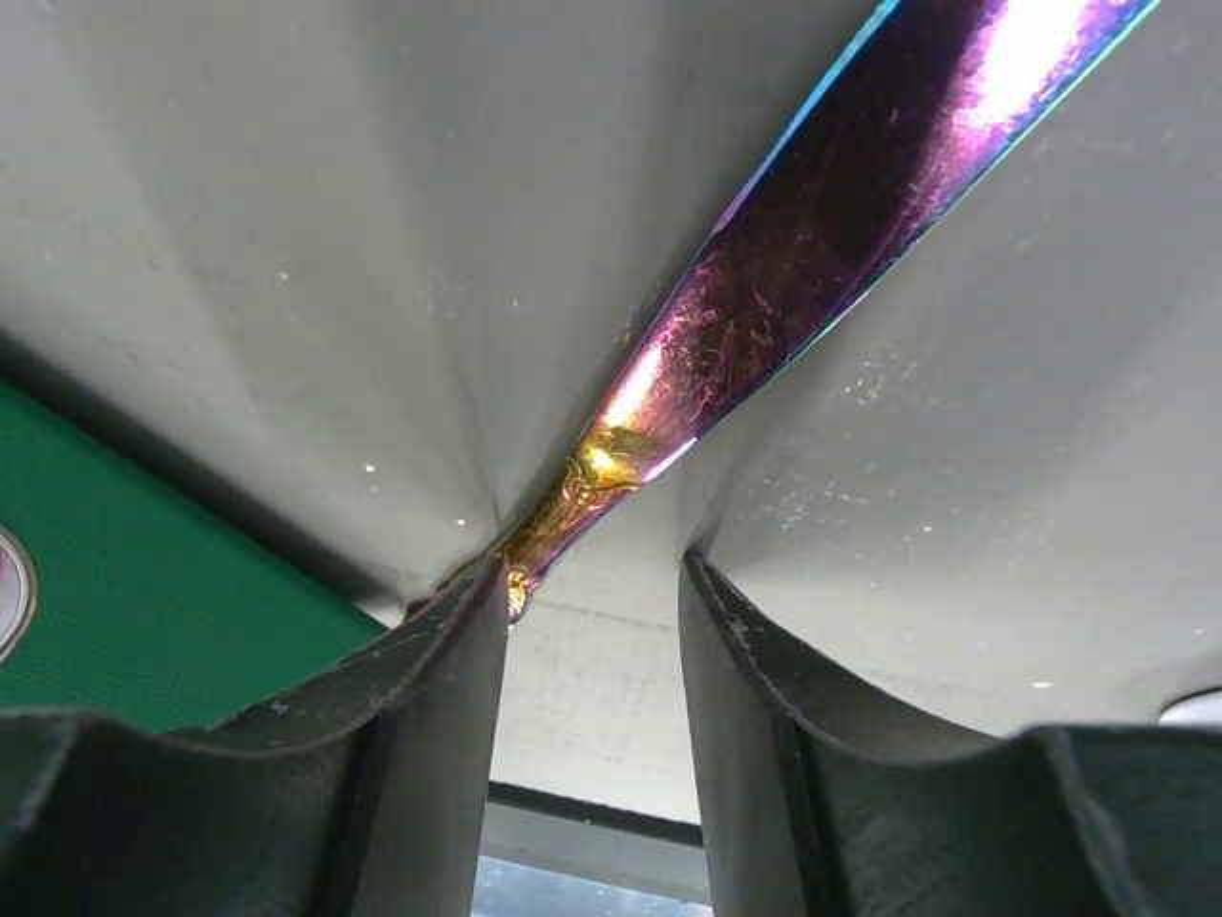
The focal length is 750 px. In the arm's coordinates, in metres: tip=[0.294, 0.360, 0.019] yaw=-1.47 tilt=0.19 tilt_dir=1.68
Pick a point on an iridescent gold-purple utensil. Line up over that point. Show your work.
Iridescent gold-purple utensil: pixel (944, 81)
Where the gripper would land: (594, 555)
Gap right in the picture ≈ 0.033 m
Gap up in the picture ≈ 0.098 m
Picture right, in the arm's axes = (cos(yaw), sin(yaw)) = (cos(-1.47), sin(-1.47)) = (0.101, -0.995)
Picture up, in the arm's axes = (-sin(yaw), cos(yaw)) = (0.995, 0.101)
Move = gap right × picture right + gap up × picture up = 0.033 × (0.101, -0.995) + 0.098 × (0.995, 0.101) = (0.101, -0.023) m
Goal = tip + move = (0.294, 0.360) + (0.101, -0.023) = (0.395, 0.337) m
Distance to move = √(0.101² + (-0.023)²) = 0.104 m
Lined up already (within 0.02 m)? 0.104 ≥ 0.02, so no
